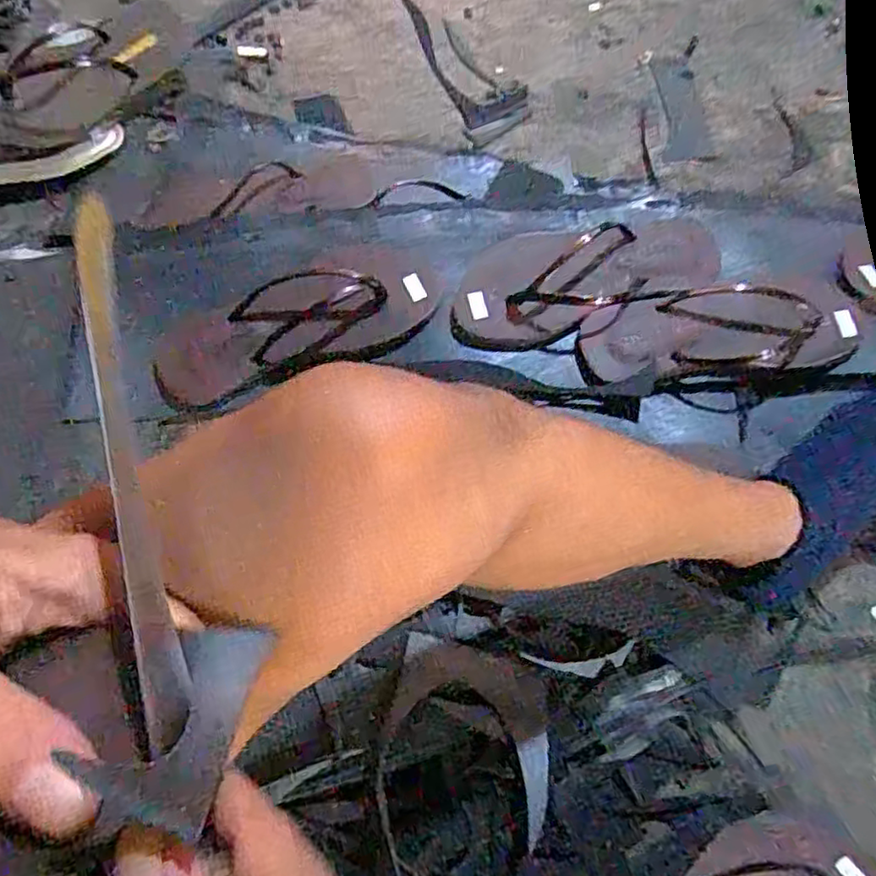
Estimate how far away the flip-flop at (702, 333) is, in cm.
55.4
